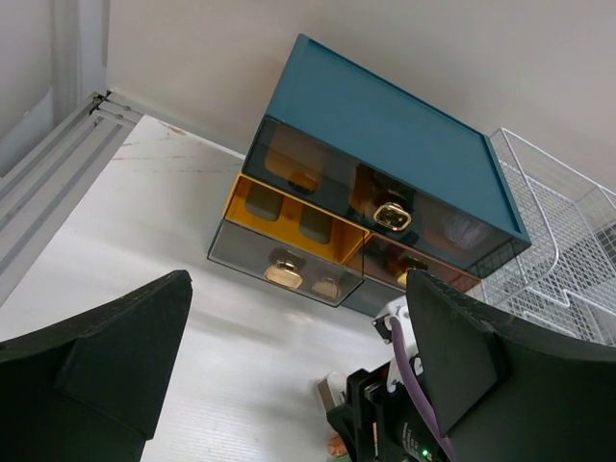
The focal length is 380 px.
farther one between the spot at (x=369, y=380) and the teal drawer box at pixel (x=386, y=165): The teal drawer box at pixel (x=386, y=165).
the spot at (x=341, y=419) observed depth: 391 millimeters.
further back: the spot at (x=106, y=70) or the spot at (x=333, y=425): The spot at (x=106, y=70).
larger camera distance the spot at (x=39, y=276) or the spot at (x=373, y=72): The spot at (x=373, y=72).
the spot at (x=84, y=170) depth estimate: 517 millimeters.
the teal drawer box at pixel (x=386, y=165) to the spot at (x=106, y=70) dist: 519 millimeters.
